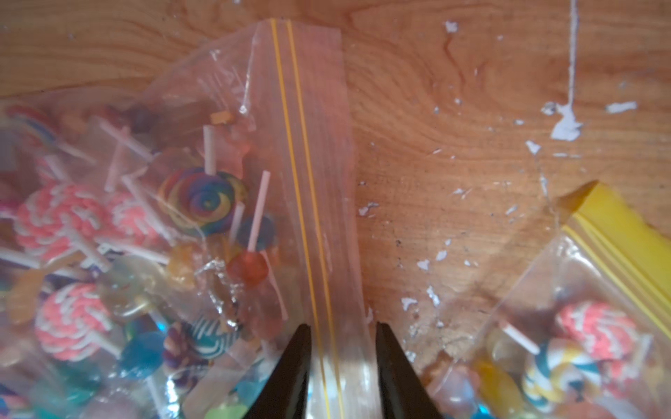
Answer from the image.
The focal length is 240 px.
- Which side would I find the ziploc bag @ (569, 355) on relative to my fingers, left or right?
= right
